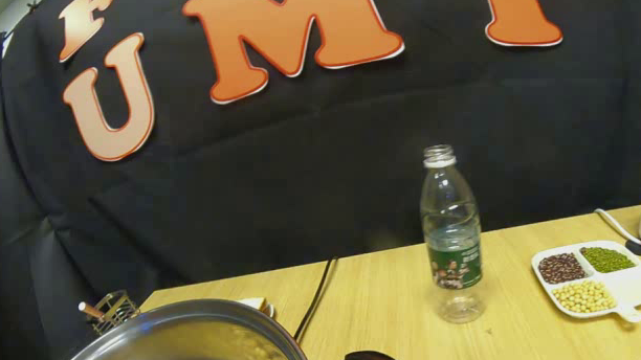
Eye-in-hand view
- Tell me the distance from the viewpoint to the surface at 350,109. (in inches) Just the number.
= 23.6
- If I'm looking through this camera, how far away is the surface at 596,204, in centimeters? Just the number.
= 53.0
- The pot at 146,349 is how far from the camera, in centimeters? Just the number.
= 22.7
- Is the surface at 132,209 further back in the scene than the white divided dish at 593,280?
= yes
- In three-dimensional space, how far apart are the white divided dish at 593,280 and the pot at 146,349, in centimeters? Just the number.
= 49.3
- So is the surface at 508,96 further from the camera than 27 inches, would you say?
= no
